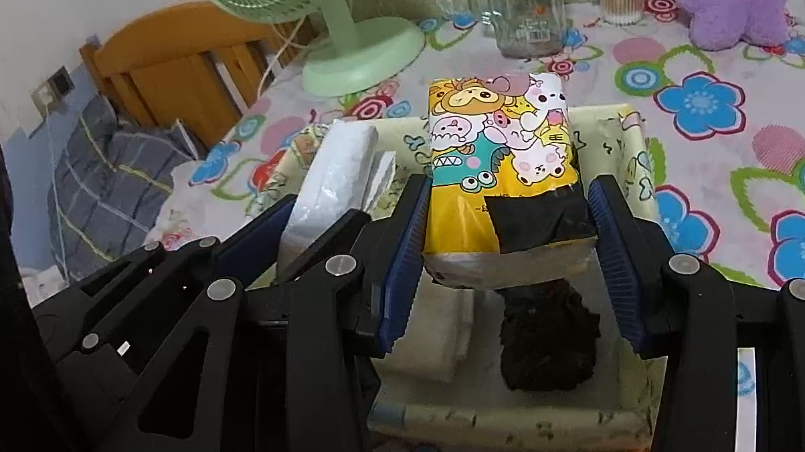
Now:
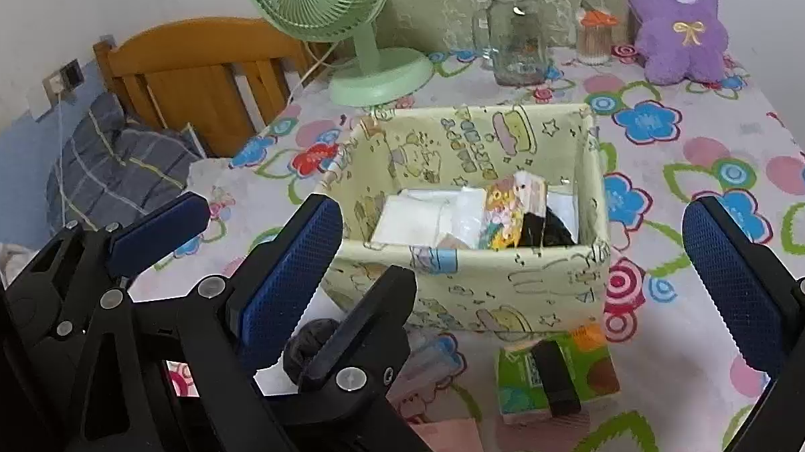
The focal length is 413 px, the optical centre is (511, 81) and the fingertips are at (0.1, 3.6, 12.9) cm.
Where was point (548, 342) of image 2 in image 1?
out of view
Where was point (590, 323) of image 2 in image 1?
[635, 450]
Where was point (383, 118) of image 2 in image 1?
[320, 133]
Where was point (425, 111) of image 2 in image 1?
[382, 124]
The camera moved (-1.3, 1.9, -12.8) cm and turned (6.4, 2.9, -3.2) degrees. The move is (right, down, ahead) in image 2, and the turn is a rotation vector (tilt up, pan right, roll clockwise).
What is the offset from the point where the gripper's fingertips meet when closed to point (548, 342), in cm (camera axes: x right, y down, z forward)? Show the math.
Same point in image 1: out of view, so can't triangulate
Depth ≈ 22.0 cm
Right of the camera ≈ 2.3 cm
Down from the camera ≈ 16.3 cm
Offset = (right, down, depth) - fingertips = (2.3, 16.3, 22.0) - (0.1, 3.6, 12.9) = (2.2, 12.7, 9.1) cm
Is that point where the fingertips would close? no
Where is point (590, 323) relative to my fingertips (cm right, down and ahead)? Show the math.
Same point in image 1: (635, 450)
Lens distortion: too large to triangulate
Depth ≈ 23.2 cm
Right of the camera ≈ 5.2 cm
Down from the camera ≈ 15.8 cm
Offset = (right, down, depth) - fingertips = (5.2, 15.8, 23.2) - (0.1, 3.6, 12.9) = (5.1, 12.2, 10.3) cm
Is that point where the fingertips would close? no
